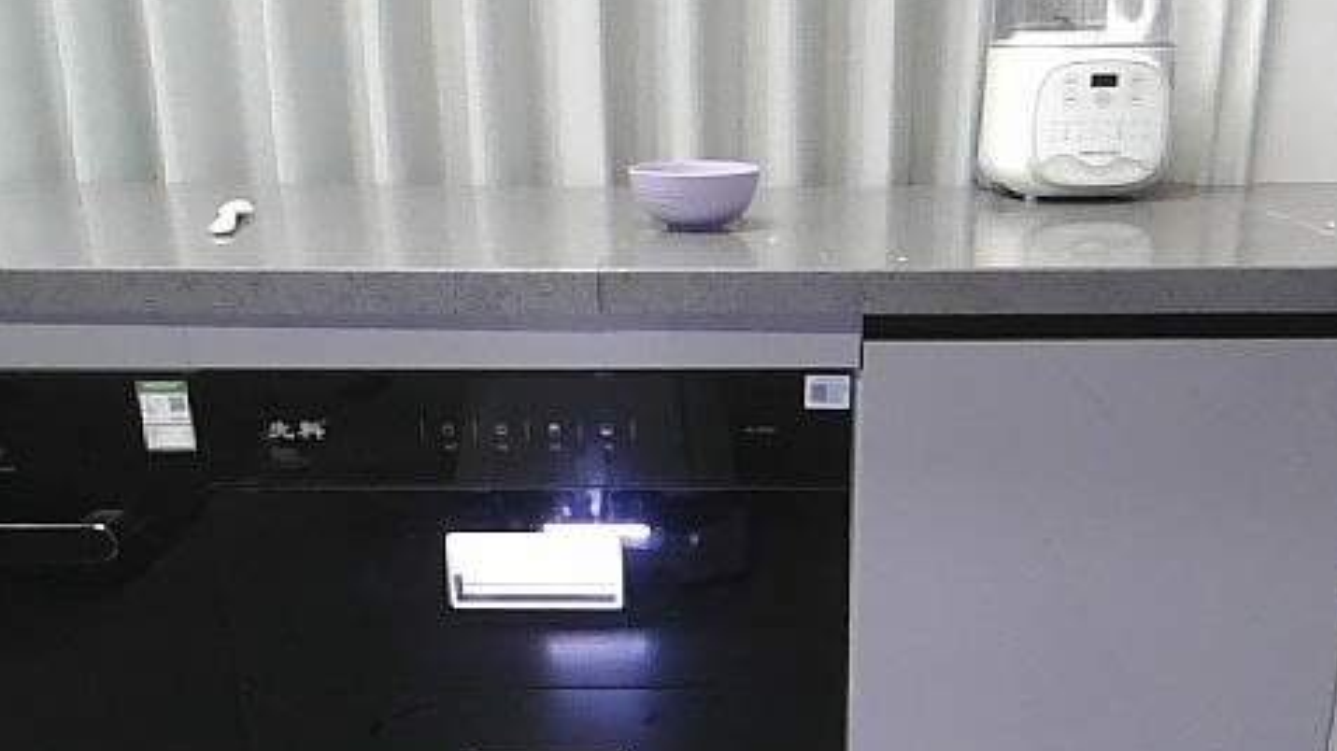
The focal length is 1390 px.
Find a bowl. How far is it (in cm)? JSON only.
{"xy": [690, 197], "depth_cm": 134.6}
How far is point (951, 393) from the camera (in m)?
1.217
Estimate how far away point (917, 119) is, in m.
1.763
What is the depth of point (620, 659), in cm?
132.5
